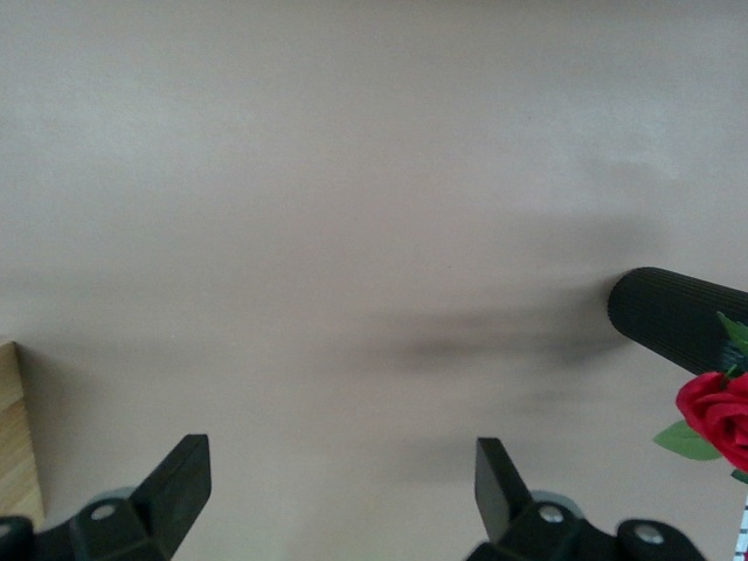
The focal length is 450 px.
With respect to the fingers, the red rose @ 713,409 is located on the right.
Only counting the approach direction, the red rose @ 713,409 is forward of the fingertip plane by 7.4 centimetres.
